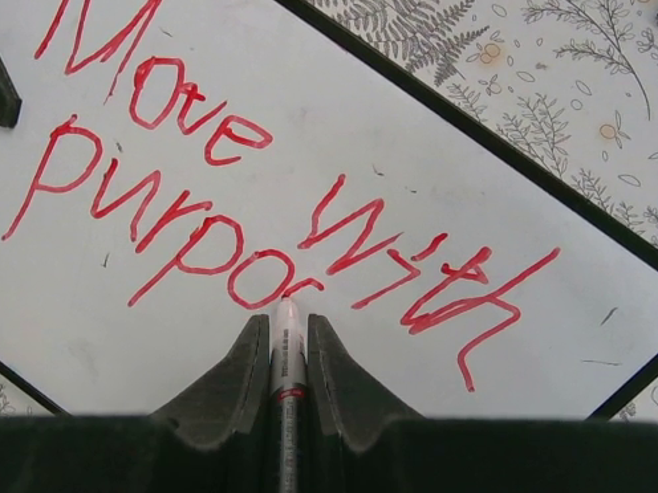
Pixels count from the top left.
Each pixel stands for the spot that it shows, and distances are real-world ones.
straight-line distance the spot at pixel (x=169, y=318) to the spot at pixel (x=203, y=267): 2.9 centimetres
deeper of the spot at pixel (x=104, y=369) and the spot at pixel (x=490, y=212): The spot at pixel (x=104, y=369)
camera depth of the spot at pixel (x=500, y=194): 17.5 centimetres
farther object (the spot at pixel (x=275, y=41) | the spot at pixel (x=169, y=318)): The spot at pixel (x=169, y=318)
